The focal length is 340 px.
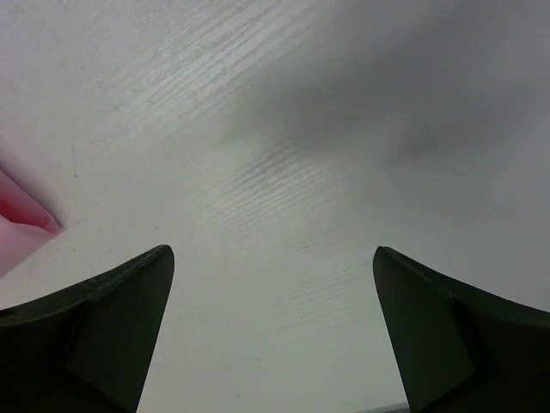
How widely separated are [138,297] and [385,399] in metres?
0.255

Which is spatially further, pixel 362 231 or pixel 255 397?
pixel 255 397

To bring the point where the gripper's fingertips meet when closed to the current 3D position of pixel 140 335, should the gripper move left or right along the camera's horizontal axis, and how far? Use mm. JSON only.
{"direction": "left", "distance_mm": 42}

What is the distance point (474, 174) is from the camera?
0.587ft

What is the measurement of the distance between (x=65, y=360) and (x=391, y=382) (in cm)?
26.3

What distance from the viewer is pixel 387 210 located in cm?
19.6

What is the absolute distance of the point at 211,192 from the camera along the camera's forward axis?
206mm

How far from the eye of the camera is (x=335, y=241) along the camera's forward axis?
211 millimetres

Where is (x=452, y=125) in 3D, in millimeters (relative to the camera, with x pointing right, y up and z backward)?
(90, 40, -169)

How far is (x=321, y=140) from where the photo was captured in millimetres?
181

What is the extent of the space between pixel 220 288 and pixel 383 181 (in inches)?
5.33

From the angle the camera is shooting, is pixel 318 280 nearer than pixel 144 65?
No

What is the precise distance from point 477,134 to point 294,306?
6.20 inches

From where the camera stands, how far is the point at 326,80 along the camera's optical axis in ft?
0.545

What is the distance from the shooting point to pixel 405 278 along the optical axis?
110 mm

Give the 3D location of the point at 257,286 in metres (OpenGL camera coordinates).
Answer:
(-0.011, -0.057, -0.237)

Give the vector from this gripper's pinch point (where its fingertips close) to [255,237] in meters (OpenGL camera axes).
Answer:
(-0.008, -0.002, -0.068)

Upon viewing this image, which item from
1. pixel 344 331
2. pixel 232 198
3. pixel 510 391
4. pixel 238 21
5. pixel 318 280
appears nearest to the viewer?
pixel 510 391

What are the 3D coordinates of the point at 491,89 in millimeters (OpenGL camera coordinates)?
(103, 55, -158)

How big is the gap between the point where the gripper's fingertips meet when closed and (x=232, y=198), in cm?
6.5

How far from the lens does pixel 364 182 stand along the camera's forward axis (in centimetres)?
19.0

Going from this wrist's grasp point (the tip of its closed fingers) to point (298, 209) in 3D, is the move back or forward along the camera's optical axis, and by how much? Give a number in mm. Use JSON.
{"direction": "forward", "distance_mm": 54}

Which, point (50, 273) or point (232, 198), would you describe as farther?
point (50, 273)

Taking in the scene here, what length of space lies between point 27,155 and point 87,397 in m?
0.184

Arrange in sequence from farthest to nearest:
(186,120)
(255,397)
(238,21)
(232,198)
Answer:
1. (255,397)
2. (232,198)
3. (186,120)
4. (238,21)

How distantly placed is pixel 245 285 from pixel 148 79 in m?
0.144

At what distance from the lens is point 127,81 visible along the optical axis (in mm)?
180
